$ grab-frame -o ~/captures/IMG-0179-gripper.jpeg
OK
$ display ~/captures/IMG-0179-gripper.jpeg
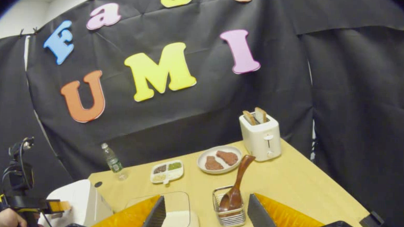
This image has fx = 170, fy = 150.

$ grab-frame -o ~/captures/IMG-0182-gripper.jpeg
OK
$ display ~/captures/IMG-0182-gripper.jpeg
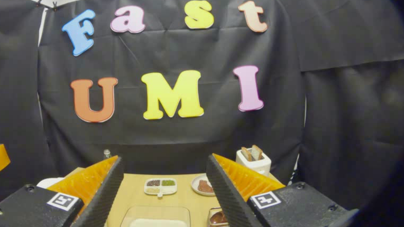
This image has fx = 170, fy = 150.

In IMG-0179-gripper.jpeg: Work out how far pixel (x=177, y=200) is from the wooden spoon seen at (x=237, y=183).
27.0 cm

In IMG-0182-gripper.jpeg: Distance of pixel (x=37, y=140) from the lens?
65.8 cm

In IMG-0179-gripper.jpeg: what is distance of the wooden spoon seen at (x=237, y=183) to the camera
38.2 cm

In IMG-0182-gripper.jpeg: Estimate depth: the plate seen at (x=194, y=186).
78.3 cm

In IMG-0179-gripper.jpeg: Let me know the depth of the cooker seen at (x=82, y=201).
31.0 cm

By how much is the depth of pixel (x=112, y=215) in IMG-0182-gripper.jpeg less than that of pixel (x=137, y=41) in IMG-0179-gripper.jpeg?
36.3 cm

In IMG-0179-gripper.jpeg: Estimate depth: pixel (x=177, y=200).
51.7 cm

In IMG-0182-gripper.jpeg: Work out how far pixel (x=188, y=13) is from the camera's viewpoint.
97.9 cm

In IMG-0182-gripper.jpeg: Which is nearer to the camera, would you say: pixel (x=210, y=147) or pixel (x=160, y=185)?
pixel (x=160, y=185)

